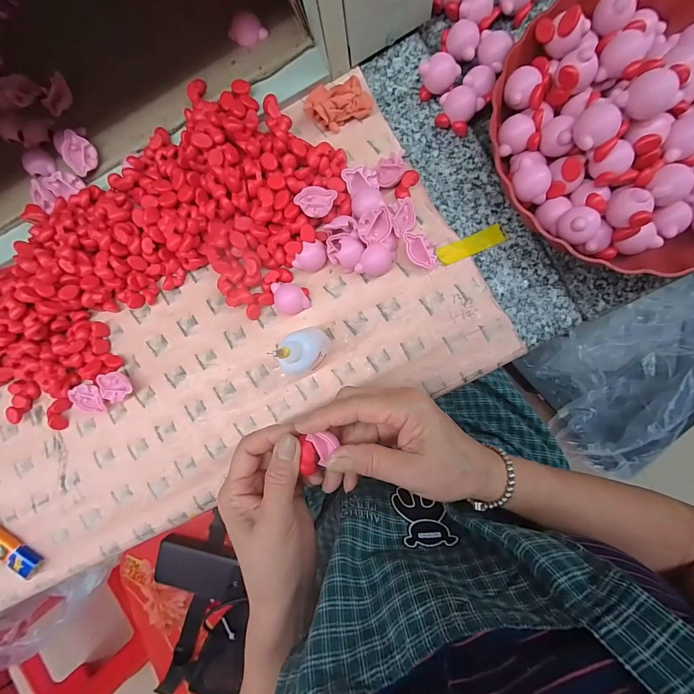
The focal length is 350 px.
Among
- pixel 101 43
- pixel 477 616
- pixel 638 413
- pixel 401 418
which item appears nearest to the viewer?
pixel 477 616

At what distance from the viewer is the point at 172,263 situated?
33.0cm

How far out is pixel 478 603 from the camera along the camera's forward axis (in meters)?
0.191

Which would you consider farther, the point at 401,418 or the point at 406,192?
the point at 406,192

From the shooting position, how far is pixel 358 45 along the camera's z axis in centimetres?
32.7

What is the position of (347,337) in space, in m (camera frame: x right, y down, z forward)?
(0.000, -0.009, 0.323)

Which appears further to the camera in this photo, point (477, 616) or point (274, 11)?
point (274, 11)

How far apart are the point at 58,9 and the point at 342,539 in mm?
603

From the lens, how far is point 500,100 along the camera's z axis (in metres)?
0.293

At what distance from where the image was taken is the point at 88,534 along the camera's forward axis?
346 millimetres

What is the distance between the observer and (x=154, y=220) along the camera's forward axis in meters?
0.318

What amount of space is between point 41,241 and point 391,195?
0.333m

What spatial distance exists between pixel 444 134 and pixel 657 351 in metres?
0.991

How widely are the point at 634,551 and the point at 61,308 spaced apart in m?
0.519

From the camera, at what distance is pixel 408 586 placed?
0.704ft

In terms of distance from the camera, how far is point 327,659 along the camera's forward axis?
196 millimetres

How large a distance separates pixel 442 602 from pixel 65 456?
1.214ft

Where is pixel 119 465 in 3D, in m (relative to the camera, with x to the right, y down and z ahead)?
(-0.225, 0.117, 0.341)

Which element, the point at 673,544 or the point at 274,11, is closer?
the point at 673,544

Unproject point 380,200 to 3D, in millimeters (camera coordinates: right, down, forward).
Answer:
(29, -127, 300)

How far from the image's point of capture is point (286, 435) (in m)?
0.261

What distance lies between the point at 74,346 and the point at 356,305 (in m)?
0.275

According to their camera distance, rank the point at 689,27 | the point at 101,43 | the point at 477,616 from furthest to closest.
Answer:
the point at 101,43, the point at 689,27, the point at 477,616
